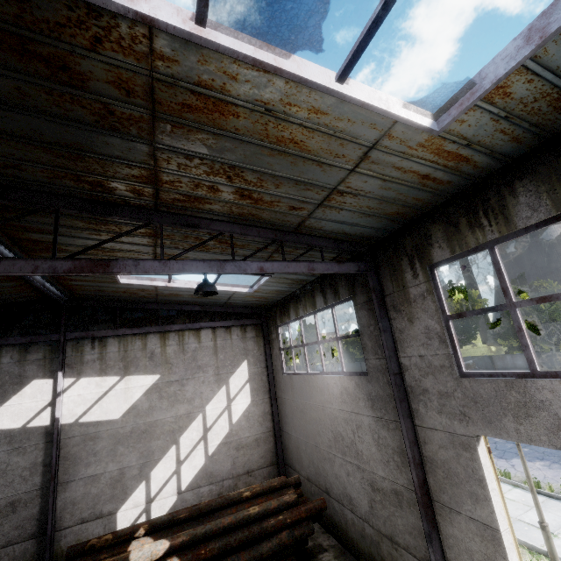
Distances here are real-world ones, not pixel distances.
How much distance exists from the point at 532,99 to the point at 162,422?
13070 mm

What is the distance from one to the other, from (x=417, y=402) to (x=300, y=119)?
5.64 m

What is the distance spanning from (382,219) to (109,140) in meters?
4.79

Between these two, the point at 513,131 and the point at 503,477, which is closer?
the point at 513,131

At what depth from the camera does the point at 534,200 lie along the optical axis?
3.91 meters

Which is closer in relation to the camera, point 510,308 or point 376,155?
point 376,155

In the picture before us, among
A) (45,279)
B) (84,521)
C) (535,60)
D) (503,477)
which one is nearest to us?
(535,60)

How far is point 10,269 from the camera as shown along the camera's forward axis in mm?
4008

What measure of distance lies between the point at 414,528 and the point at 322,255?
6.04 meters

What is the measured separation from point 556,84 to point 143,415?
526 inches

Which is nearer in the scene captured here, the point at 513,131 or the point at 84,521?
the point at 513,131

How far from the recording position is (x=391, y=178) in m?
4.45

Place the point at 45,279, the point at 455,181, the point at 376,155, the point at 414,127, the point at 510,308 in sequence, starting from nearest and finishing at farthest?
the point at 414,127
the point at 376,155
the point at 510,308
the point at 455,181
the point at 45,279

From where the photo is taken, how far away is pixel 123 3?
2207 millimetres

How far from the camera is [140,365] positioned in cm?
1113

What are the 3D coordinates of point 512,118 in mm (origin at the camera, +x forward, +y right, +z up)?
(3432, 2836, 1979)

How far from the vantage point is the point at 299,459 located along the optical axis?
10.7m

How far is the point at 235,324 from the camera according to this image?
1288cm

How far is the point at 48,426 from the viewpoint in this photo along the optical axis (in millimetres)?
9570

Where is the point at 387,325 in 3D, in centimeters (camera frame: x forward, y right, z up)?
(634, 241, -102)

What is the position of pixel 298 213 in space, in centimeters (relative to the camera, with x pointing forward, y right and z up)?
(536, 34, 128)

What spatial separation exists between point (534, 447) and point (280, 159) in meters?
17.8

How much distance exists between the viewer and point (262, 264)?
5.58 meters
